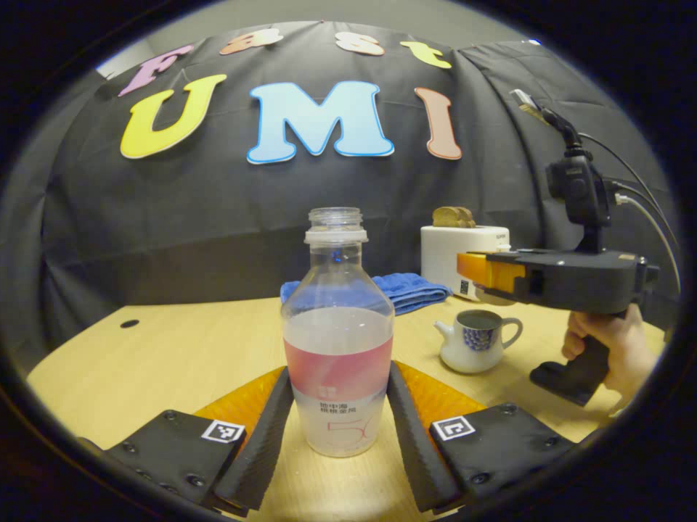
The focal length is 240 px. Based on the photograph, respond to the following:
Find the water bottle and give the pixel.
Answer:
(338, 330)

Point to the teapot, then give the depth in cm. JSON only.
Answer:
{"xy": [476, 338], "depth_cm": 21.7}

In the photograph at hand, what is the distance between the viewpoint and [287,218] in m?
0.527

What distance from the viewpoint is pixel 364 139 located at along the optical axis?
53.0 cm

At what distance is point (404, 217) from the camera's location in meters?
0.584

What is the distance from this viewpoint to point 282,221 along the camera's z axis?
0.527 m

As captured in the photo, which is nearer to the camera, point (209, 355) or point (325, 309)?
point (325, 309)

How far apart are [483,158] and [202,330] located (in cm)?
90.6

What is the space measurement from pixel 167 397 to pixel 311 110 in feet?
2.409

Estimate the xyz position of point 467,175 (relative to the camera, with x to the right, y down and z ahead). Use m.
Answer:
(0.366, -0.299, 0.599)

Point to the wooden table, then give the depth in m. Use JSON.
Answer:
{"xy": [180, 355], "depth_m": 0.273}

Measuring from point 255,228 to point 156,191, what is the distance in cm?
32.8

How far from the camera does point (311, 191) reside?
1.733ft

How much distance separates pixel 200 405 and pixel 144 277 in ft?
1.717

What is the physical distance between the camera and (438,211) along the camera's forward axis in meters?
0.525

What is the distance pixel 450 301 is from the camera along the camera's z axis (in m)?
0.469

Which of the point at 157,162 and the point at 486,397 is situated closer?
the point at 486,397

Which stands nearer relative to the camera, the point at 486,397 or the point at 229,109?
the point at 486,397

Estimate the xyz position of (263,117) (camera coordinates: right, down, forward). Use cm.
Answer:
(-21.4, -43.0, 46.7)

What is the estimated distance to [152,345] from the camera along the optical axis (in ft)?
0.935
